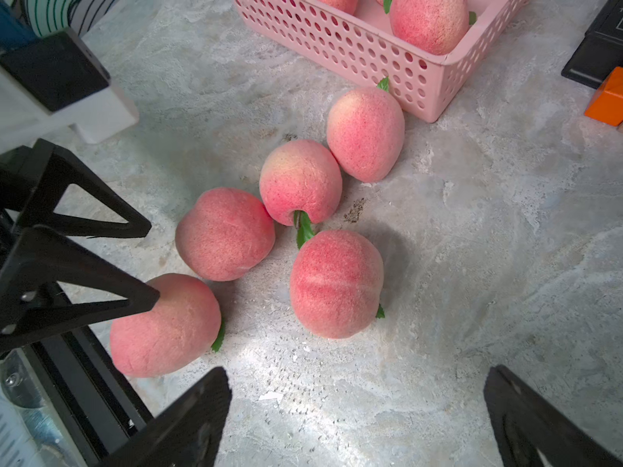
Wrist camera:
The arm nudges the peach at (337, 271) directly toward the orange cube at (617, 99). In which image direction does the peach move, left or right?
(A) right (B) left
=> (A) right
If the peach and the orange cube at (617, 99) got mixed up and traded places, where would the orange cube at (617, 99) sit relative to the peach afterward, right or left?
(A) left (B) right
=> (A) left
